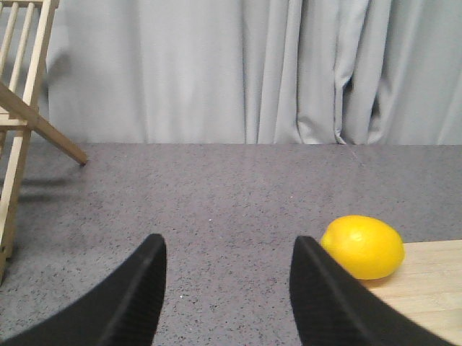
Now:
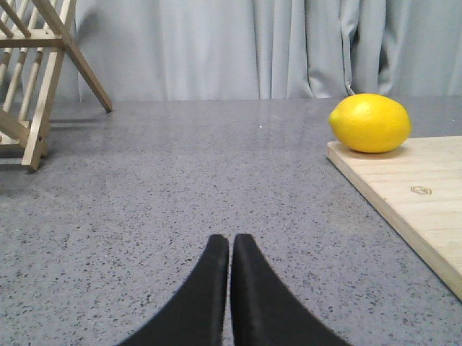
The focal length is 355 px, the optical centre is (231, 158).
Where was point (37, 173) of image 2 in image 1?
[1, 291]
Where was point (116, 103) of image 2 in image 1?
[91, 147]
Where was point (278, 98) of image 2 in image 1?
[265, 143]
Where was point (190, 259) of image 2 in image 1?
out of view
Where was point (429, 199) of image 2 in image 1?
out of view
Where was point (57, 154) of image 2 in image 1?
[23, 252]
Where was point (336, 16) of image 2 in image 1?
[330, 69]
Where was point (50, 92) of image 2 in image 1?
[14, 189]
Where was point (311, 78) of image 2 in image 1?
[300, 122]
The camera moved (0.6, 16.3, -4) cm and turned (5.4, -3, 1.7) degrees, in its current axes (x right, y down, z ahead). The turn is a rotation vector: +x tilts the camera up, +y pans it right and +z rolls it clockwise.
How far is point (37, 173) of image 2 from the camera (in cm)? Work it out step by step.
In image 1: (1, 291)
Lens distortion: small
Without the rotation = (1, 291) rotated by (-5.4, 3, -1.7) degrees = (22, 332)
Shift in y = 332 − 173 = 159 px
Pixels from centre = 332 − 158 = 174 px
Depth = (focal length × move down − pixels from centre × move ahead) / shift = (355 × 16.3 − 174 × (-4)) / 159 = (5786.5 − (-696)) / 159 = 6482.5 / 159 = 40.8 cm
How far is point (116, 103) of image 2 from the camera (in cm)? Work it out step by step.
In image 1: (91, 147)
Lens distortion: small
Without the rotation = (91, 147) rotated by (-5.4, 3, -1.7) degrees = (112, 184)
Shift in y = 184 − 103 = 81 px
Pixels from centre = 184 − 158 = 26 px
Depth = (focal length × move down − pixels from centre × move ahead) / shift = (355 × 16.3 − 26 × (-4)) / 81 = (5786.5 − (-104)) / 81 = 5890.5 / 81 = 72.7 cm
